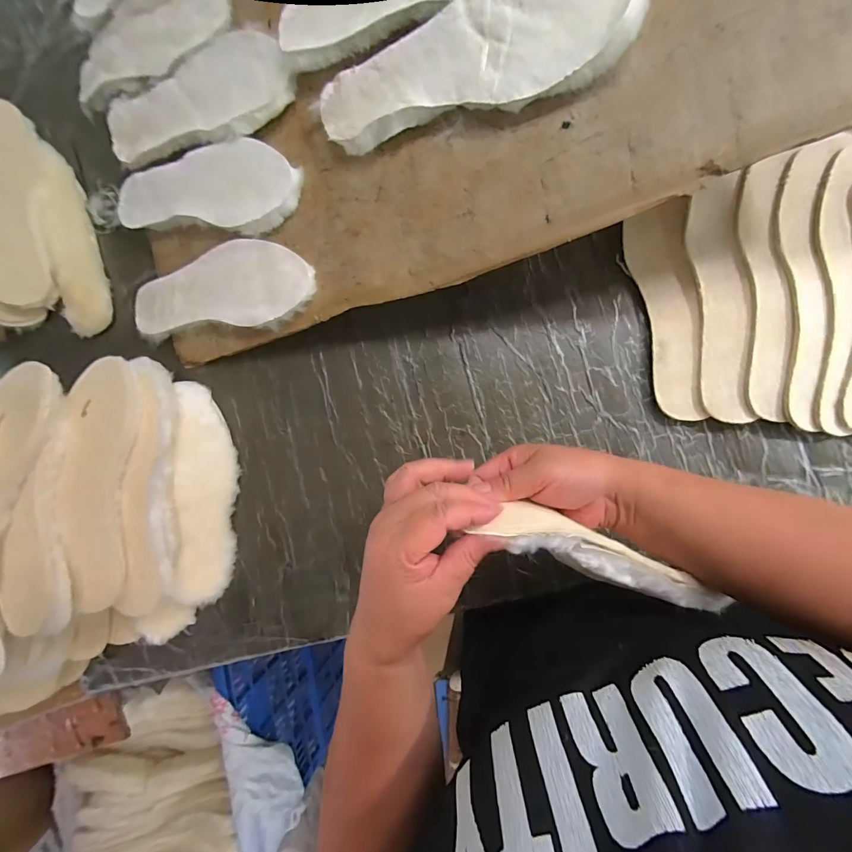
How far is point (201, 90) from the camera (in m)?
0.429
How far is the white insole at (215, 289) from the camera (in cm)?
46.2
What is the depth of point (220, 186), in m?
0.443
